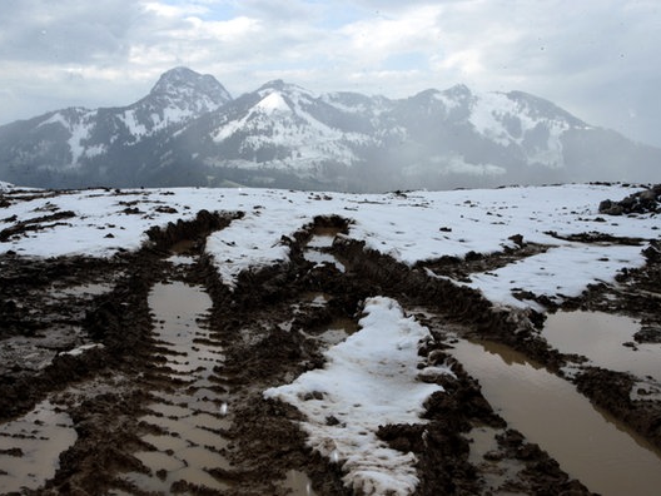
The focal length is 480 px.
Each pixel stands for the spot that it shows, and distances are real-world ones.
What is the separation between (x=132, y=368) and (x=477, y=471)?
280 inches

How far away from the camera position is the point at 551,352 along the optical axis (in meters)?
12.4

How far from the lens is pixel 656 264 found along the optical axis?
76.3 ft

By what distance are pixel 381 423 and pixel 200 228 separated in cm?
2242

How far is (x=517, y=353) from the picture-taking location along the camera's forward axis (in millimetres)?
12924

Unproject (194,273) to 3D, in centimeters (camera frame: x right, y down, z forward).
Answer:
(-557, 105, 1906)

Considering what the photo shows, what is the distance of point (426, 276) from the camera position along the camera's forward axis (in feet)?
59.8

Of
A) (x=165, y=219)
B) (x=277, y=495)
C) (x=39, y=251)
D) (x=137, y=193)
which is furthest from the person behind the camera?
(x=137, y=193)

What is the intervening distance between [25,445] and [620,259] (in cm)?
2459

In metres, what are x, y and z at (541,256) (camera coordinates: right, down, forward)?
(9.93, 0.38, 23.63)

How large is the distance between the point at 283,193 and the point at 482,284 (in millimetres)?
33535

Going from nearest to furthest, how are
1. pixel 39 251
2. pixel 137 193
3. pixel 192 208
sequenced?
pixel 39 251, pixel 192 208, pixel 137 193

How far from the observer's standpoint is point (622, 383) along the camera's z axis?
34.7ft

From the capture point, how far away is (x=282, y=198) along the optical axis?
138ft

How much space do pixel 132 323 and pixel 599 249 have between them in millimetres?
23729

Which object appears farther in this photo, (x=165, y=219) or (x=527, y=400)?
(x=165, y=219)

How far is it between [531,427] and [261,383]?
5231mm

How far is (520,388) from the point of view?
10.9m

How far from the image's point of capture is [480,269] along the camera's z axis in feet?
67.3

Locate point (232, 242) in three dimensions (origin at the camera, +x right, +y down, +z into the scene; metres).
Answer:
(-4.76, -0.27, 22.60)

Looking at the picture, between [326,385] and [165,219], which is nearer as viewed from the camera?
[326,385]

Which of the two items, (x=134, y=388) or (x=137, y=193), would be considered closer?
(x=134, y=388)

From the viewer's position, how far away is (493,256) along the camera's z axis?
23.6 metres
